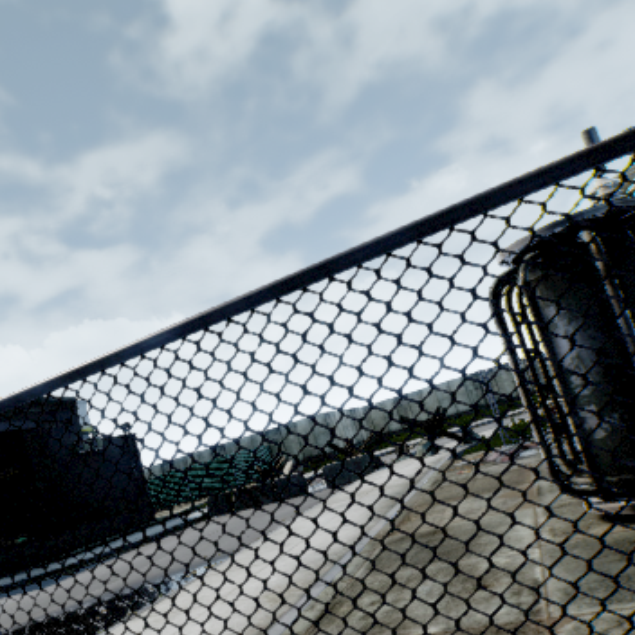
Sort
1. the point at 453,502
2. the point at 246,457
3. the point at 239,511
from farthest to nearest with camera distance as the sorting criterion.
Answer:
the point at 246,457, the point at 239,511, the point at 453,502

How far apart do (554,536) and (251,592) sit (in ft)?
11.5

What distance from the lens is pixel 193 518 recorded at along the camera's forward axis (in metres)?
22.0

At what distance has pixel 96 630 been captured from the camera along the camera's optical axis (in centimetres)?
770

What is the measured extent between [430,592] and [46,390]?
4028 mm

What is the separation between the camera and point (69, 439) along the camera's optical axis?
26295 mm

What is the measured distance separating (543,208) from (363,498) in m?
12.2

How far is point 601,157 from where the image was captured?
1.88 metres

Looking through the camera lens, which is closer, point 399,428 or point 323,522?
point 323,522

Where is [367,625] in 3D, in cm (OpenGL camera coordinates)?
(40, -258, -459)

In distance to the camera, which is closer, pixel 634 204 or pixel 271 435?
pixel 634 204

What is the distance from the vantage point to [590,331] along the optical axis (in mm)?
5939

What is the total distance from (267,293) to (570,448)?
620cm

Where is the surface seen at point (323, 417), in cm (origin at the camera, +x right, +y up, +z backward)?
(26, -747, -4112)

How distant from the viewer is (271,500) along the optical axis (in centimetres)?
2129

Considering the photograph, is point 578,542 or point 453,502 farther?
point 453,502

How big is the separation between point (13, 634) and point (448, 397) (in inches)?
1764

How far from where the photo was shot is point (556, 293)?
6163 mm

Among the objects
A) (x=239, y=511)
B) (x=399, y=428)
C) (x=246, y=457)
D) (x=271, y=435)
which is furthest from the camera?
(x=399, y=428)

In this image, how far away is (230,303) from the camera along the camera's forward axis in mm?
2208

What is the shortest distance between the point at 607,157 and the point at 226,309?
4.29 ft

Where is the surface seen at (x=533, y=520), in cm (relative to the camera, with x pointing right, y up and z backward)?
(247, -242, -680)

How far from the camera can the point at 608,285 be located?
18.3 ft
